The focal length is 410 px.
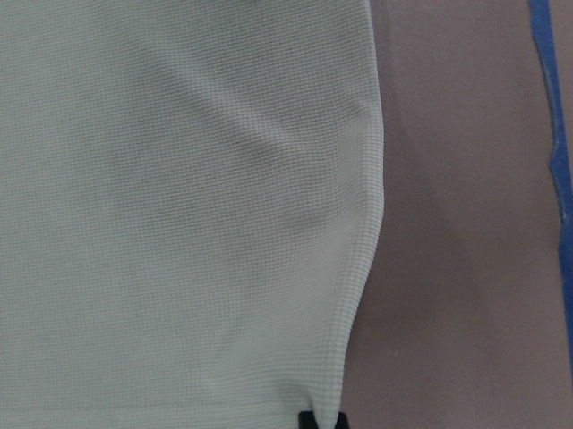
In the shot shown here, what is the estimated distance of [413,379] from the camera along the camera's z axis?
8.23 inches

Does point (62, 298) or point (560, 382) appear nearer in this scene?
point (560, 382)

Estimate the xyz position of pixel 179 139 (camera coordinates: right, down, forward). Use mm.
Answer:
(-58, -39, 221)

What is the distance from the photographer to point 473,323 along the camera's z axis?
20.6cm

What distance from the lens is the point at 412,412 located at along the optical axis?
0.686ft

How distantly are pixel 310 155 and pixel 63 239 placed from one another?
14.2 centimetres

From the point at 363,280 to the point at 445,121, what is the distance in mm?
93

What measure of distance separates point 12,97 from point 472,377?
0.29 m

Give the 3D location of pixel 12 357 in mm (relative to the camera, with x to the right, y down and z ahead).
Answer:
(-151, 80, 227)

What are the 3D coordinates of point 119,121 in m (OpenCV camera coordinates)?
(-0.091, -0.050, 0.223)

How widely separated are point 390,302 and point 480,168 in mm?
81

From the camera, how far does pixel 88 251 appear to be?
224 millimetres

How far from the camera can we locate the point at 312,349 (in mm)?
163

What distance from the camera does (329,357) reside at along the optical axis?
154mm

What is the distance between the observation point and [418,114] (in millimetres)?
210

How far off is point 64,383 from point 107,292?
56 mm

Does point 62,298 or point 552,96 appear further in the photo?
point 62,298

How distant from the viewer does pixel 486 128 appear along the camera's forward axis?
8.12 inches

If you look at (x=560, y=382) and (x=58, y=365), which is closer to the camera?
(x=560, y=382)

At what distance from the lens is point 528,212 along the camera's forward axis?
0.668 ft

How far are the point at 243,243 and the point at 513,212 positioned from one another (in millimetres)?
136
